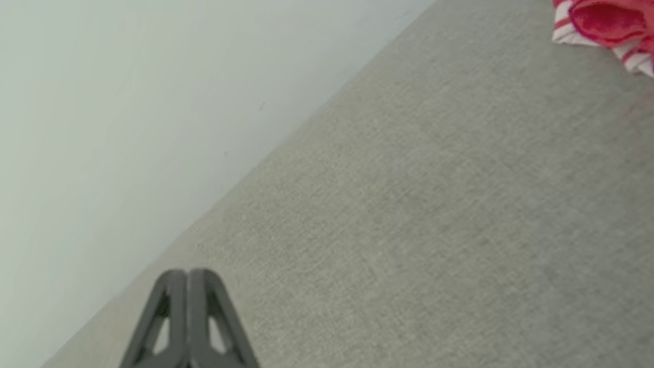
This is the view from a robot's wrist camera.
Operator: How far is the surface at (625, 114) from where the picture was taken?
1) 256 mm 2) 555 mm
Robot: 1
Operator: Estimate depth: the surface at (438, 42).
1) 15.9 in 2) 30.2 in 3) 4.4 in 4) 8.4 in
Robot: 1
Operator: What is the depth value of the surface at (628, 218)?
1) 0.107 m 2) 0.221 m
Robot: 2
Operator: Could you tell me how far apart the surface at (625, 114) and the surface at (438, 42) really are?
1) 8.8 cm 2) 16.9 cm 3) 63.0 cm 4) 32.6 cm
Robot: 2
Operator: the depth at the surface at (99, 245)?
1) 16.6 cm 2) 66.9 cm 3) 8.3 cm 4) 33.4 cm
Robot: 2
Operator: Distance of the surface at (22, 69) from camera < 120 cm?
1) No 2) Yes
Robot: 2
